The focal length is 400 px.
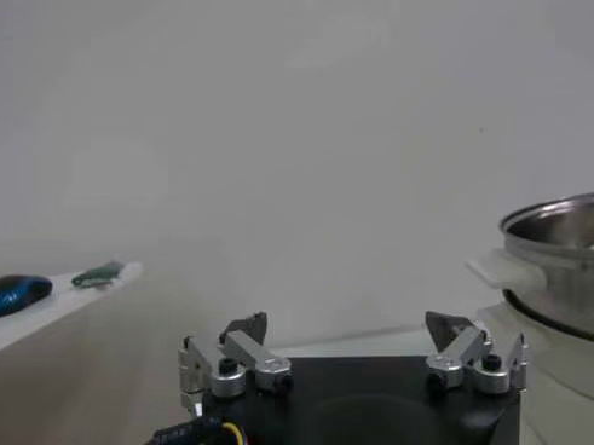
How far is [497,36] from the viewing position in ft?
1.94

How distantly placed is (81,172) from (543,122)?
772 mm

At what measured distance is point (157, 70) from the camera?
25.81 inches

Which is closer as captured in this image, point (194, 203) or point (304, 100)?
point (304, 100)

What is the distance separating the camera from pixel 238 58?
63.9 centimetres

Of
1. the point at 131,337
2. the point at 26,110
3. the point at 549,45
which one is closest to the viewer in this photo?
the point at 549,45

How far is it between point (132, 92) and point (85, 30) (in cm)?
11.5

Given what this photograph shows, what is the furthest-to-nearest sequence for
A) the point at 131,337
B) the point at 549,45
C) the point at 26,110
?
the point at 131,337
the point at 26,110
the point at 549,45

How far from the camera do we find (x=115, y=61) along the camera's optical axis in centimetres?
66.0

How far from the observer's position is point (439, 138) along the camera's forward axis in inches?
24.85

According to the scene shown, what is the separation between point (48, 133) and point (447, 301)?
0.74 meters

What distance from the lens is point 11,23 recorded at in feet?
2.17

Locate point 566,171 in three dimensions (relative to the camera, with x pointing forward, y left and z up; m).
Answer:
(0.616, -0.442, 0.084)

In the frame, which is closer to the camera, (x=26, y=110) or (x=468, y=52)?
(x=468, y=52)

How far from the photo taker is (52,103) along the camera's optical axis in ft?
2.25

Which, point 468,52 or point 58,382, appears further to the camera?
point 58,382

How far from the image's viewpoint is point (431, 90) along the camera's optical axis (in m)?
0.62

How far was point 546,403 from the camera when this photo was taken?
0.35 meters

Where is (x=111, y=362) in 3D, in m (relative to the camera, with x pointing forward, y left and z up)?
(0.786, 0.354, -0.269)

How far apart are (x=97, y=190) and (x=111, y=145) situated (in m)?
0.08

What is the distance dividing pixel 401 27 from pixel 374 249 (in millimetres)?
358

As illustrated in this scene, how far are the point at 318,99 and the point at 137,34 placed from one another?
304 mm

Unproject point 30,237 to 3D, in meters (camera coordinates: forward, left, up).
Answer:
(0.738, 0.472, -0.027)
